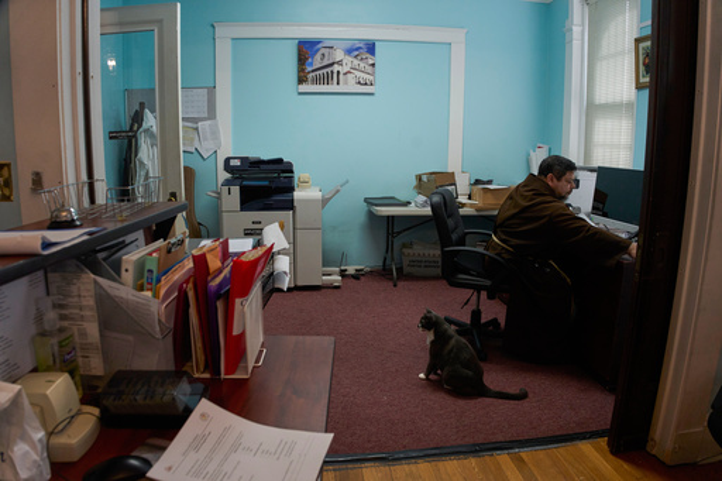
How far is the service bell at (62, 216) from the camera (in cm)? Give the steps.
Opposite edges: (47, 225), (82, 224)
True size ≈ 8.6 cm
Size in pixels = √((82 - 47)² + (225 - 224)²) = 35 px
Focal length ≈ 480 px
Depth = focal length · true size / size in pixels = 480 · 8.6 / 35 = 117.9 cm
